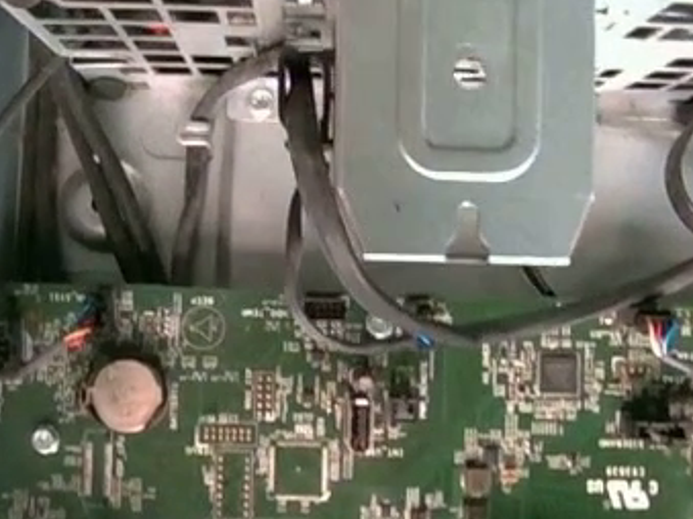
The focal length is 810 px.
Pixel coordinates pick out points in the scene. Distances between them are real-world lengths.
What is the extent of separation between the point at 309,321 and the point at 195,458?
5.1 centimetres

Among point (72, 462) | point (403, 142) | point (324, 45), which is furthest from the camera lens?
point (72, 462)

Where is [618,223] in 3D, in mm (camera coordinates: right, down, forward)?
(83, -11, 254)

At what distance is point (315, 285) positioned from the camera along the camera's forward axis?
0.24 meters

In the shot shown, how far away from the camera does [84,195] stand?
0.24 m

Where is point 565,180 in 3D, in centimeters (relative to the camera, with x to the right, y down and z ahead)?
(4.1, -1.5, 15.5)

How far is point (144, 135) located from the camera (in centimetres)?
24.9

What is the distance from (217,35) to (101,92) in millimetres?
66

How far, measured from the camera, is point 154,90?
9.78 inches

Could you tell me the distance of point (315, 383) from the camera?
23.3 centimetres

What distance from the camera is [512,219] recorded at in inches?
6.06

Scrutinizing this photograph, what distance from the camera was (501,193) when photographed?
0.15m

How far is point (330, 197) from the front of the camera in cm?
16.0

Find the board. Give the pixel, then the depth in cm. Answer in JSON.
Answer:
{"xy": [268, 446], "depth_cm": 23.2}

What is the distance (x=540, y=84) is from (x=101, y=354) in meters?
0.14

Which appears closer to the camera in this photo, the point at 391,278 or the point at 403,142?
the point at 403,142

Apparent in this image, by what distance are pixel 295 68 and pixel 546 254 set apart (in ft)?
0.22

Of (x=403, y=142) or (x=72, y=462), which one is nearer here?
(x=403, y=142)
